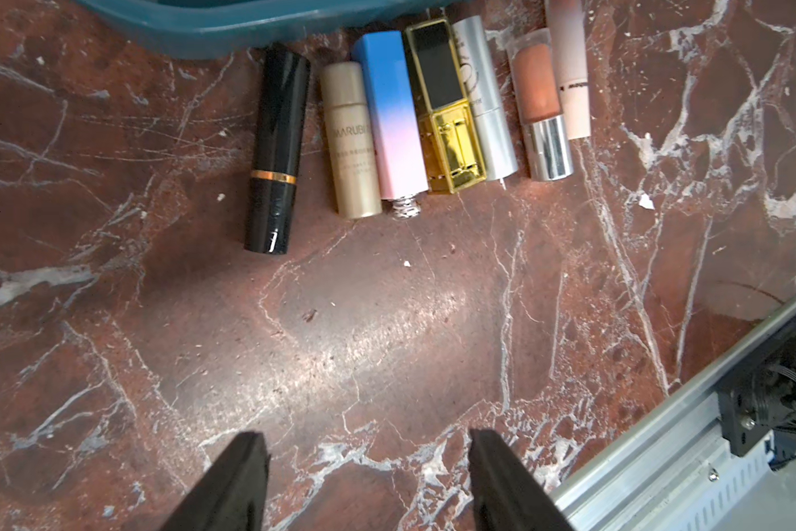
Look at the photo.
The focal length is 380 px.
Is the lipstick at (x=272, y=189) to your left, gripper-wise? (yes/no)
yes
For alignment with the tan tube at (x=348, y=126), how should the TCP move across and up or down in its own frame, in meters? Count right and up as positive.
[-0.008, 0.051]
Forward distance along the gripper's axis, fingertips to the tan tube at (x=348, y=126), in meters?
0.109
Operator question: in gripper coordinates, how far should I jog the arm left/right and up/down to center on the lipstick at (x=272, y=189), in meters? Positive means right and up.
[-0.039, 0.032]
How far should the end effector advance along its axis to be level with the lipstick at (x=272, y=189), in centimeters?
8.7
